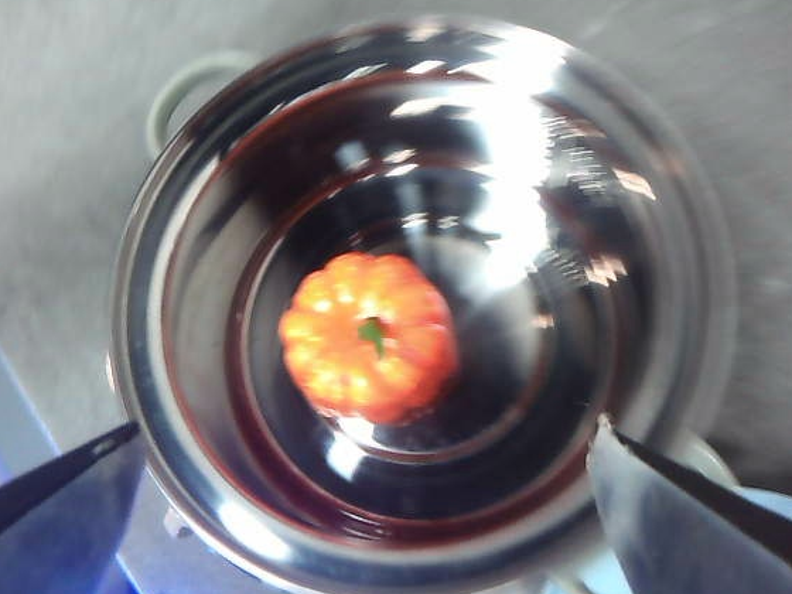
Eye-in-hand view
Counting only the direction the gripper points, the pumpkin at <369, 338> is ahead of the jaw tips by 13.8 cm.
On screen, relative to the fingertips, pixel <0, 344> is higher.
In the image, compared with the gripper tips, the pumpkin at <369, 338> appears higher.
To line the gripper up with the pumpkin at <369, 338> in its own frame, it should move 0.1 cm to the right and 3.6 cm down.
